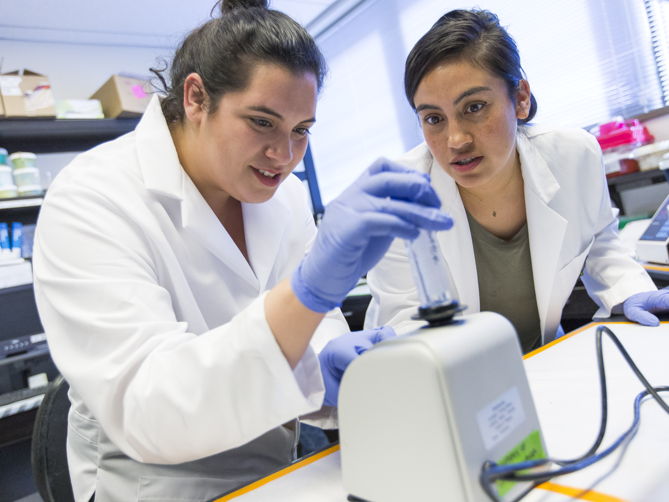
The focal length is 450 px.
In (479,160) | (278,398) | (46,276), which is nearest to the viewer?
(278,398)

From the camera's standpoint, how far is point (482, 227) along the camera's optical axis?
129cm

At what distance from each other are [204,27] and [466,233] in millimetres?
826

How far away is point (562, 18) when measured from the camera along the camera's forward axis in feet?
8.11

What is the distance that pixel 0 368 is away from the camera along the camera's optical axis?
216 cm

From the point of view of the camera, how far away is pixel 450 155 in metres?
1.14

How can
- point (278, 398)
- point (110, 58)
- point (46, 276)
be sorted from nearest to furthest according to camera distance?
point (278, 398)
point (46, 276)
point (110, 58)

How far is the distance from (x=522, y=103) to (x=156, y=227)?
1.00 meters

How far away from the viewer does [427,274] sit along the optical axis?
1.79 feet

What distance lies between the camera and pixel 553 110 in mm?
2582

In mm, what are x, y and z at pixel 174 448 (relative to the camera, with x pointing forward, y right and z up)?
(603, -212, -262)

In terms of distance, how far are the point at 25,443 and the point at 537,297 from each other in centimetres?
242

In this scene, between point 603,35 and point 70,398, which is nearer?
point 70,398

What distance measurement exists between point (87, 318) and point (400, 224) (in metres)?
0.47

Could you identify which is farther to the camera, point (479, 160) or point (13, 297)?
point (13, 297)

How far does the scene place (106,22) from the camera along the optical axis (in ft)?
9.65

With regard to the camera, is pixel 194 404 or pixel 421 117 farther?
pixel 421 117

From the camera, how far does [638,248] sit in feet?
5.26

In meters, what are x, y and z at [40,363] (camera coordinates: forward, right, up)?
(2.30, -1.49, -0.57)

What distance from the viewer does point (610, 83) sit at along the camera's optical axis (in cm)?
232

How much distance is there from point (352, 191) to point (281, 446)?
0.63 m

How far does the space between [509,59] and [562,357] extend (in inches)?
29.5

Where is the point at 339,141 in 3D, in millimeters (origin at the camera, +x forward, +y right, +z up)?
(4011, 45, 973)
